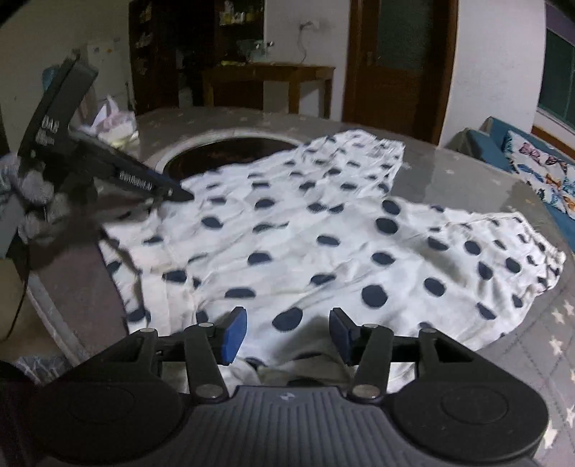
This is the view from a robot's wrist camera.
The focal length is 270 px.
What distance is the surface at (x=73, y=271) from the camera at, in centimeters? ~20.5 centimeters
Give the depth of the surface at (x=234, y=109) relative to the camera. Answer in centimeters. ~70.6 centimeters
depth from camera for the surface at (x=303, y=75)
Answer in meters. ~1.425 meters
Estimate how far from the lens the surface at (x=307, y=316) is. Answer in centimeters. ~17.1 centimeters
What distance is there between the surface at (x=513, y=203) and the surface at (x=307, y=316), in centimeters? ~45.7 centimeters
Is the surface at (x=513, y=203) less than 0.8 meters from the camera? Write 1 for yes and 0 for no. 1
